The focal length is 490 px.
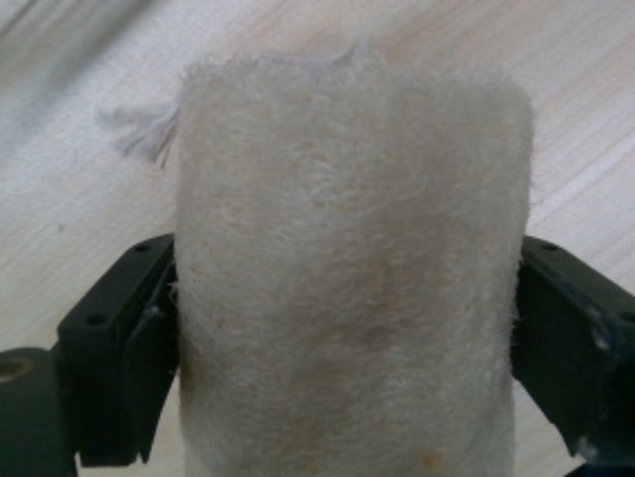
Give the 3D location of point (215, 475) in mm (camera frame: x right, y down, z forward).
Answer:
(-17, 40, 80)

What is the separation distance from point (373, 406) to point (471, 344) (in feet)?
0.060

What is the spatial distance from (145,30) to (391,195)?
7.2 centimetres

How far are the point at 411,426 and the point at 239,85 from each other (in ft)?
0.188

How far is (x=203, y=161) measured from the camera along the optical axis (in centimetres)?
7.2

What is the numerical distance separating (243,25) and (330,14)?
0.78 inches

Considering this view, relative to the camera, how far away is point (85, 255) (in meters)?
0.120

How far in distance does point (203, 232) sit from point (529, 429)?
0.437 feet

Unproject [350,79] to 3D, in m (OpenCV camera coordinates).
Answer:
(0.004, -0.022, 0.066)

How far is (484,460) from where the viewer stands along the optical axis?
8.2 cm

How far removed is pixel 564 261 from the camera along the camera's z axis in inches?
3.41

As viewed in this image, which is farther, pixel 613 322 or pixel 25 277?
pixel 25 277

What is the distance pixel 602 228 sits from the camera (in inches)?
5.38

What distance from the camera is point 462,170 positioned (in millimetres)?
71

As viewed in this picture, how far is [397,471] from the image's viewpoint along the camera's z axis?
76 mm

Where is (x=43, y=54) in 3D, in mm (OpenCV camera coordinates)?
(-61, -41, 103)

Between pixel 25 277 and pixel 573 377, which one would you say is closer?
pixel 573 377

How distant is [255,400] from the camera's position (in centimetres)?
7.5

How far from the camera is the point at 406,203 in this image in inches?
2.74

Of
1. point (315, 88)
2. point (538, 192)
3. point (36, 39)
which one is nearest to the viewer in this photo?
point (315, 88)

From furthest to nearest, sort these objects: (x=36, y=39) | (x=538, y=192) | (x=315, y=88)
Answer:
(x=538, y=192), (x=36, y=39), (x=315, y=88)

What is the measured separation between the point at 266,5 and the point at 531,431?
14.7 cm

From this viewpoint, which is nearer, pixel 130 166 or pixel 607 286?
pixel 607 286
